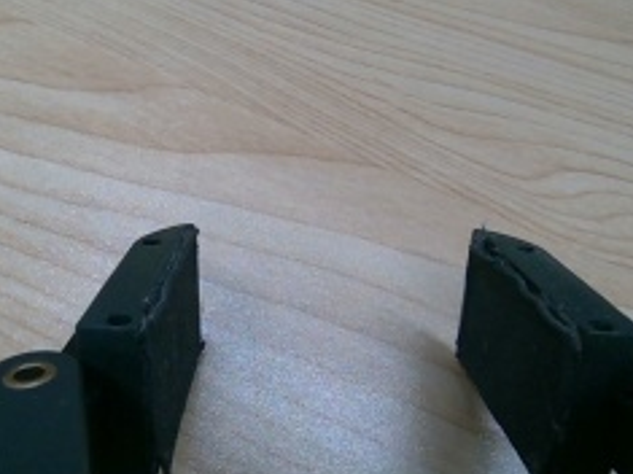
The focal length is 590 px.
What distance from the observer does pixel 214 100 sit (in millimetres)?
149

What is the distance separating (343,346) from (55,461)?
65mm

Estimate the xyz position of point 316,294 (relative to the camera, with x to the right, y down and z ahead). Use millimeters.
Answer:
(0, 12, 116)

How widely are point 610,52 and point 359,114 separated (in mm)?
85

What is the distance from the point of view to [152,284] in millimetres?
76

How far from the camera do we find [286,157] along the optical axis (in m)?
0.139

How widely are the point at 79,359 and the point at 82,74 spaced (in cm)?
10.6

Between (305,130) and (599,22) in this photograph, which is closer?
(305,130)

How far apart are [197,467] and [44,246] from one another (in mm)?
56

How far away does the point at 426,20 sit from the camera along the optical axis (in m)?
0.182

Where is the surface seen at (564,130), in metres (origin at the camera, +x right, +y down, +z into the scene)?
(0.064, -0.027, 0.156)

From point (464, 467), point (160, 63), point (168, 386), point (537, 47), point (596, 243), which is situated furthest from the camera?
point (537, 47)

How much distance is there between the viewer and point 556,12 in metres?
0.192

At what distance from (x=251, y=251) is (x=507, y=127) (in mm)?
77

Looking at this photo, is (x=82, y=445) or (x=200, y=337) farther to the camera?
(x=200, y=337)

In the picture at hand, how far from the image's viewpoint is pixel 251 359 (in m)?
0.106

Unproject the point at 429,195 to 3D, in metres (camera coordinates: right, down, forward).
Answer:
(0.026, -0.009, 0.137)

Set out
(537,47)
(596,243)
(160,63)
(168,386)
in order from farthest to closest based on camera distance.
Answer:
(537,47) > (160,63) > (596,243) > (168,386)

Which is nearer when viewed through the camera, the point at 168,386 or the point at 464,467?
the point at 168,386

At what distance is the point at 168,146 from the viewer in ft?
0.450

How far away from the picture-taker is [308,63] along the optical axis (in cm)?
16.3

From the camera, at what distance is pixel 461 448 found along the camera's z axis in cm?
10.0

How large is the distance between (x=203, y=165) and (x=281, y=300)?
0.131 ft
